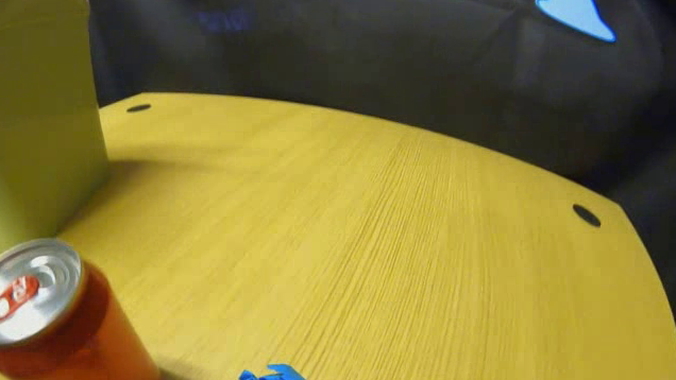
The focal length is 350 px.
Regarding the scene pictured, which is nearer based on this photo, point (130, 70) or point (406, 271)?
point (406, 271)

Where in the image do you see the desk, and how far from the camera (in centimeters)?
[409, 248], 32.1 centimeters

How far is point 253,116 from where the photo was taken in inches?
25.37

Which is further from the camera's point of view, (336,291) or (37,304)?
(336,291)

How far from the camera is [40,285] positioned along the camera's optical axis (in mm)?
90

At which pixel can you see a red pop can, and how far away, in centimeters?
(64, 339), 8.2 centimeters

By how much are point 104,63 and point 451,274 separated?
1040 mm

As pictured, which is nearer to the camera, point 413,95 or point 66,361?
point 66,361

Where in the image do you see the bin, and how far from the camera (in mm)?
(0, 121), 177 mm

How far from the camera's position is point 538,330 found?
24.9cm

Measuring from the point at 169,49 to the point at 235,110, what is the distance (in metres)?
0.304

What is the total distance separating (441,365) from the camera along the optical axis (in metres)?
0.204

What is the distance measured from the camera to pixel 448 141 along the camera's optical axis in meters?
0.656

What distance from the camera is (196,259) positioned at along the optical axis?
0.871ft

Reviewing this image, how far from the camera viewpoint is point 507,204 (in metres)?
0.460

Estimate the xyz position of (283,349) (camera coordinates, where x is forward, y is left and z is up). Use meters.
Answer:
(0.196, 0.032, -0.113)

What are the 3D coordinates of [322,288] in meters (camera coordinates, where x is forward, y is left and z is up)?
(0.257, 0.011, -0.084)

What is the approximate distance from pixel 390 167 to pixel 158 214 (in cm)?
31.2

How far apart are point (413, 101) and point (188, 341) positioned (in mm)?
627

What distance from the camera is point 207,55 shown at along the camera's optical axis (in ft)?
2.411
